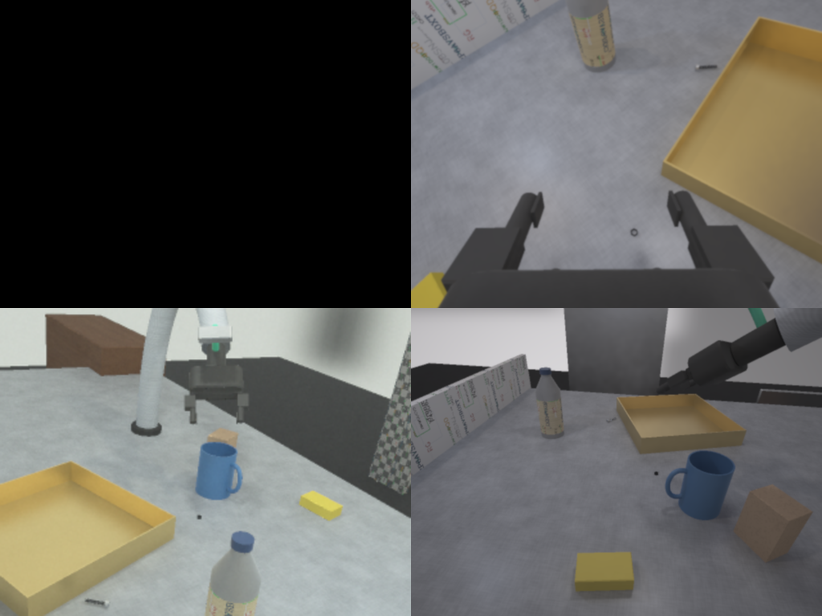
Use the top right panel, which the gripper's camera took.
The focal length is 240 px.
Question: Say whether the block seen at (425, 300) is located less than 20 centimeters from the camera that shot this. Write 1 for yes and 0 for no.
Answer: 0

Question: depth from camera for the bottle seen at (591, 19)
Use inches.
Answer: roughly 15.4 inches

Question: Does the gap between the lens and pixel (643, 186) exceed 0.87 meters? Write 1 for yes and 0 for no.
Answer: 0

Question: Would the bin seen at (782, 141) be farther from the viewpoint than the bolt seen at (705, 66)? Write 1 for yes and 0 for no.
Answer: 0

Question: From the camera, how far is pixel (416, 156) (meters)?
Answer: roughly 0.446 meters

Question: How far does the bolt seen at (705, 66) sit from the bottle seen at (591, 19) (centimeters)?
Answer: roughly 21.8 centimeters

